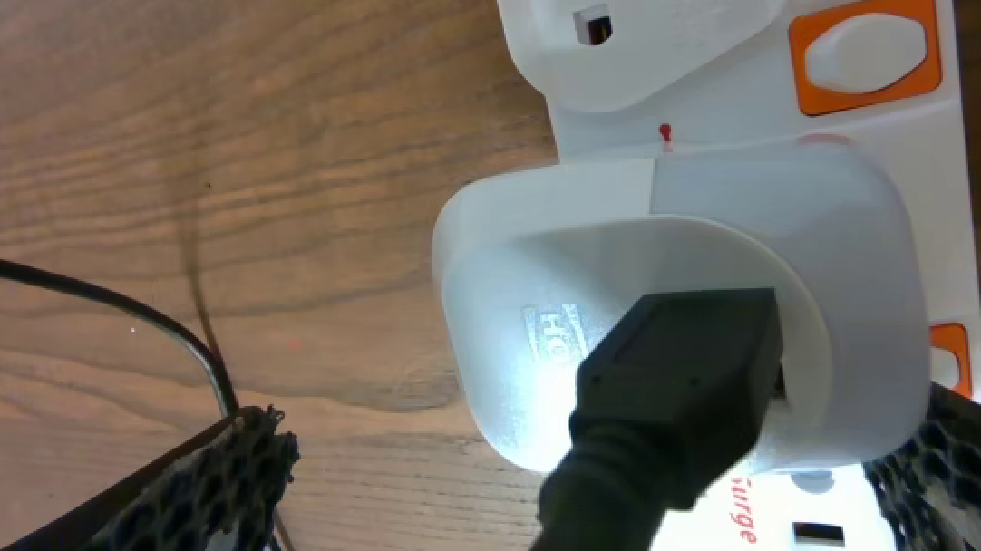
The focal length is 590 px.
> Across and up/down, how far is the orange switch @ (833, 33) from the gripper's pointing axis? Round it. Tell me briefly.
Shift 0.04 metres right and 0.06 metres up.
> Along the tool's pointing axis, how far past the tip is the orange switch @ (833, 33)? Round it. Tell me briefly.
About 0.02 metres along the axis.
